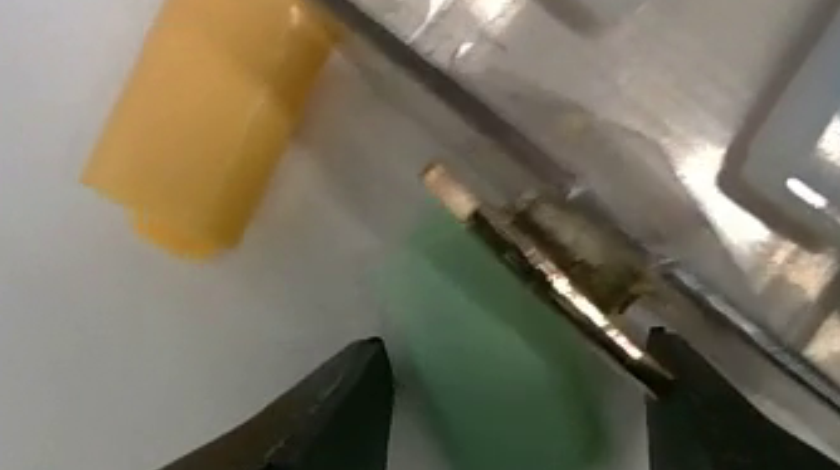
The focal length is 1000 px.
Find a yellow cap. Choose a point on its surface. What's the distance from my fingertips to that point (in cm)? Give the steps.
Where the fingertips would meet: pixel (515, 359), depth ≈ 14.9 cm
Yellow cap: pixel (197, 134), depth ≈ 13.3 cm
Ahead = object depth - fingertip depth = 13.3 - 14.9 = -1.6 cm
Right of the fingertips ≈ -4.2 cm
Down from the fingertips ≈ -3.2 cm
Straight-line distance = sqrt(ahead^2 + right^2 + down^2) = sqrt((-1.6)^2 + (-4.2)^2 + (-3.2)^2) = 5.5 cm
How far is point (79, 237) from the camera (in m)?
0.15
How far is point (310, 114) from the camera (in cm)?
15.0
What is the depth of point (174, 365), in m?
0.15
